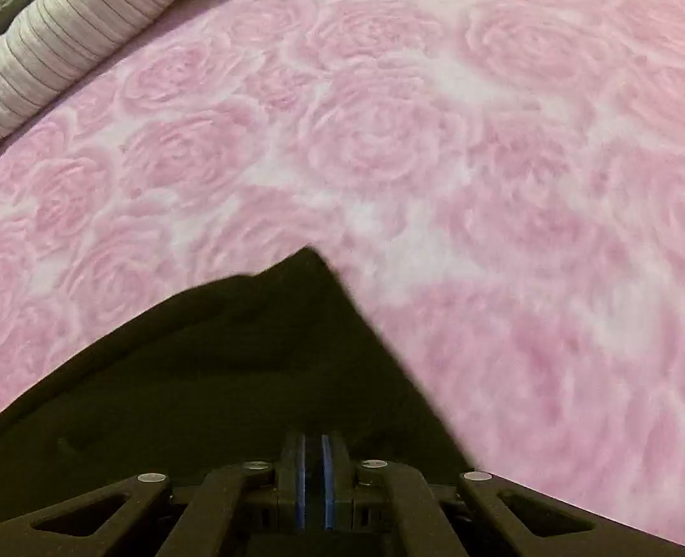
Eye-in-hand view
Would point (126,277) be more than 0.2 meters from the camera in this shot?
Options: No | Yes
Yes

Would point (477,187) be more than 0.17 meters from the camera in this shot?
Options: No | Yes
Yes

Would point (140,259) be more than 0.2 meters from the camera in this shot?
Options: Yes | No
Yes

Would point (374,414) be more than 0.5 meters from the camera in this shot?
Options: Yes | No
No

Would point (124,124) be more than 0.76 meters from the camera in this shot?
Options: Yes | No
No

Would point (197,120) be more than 0.7 meters from the camera in this shot?
Options: Yes | No
No

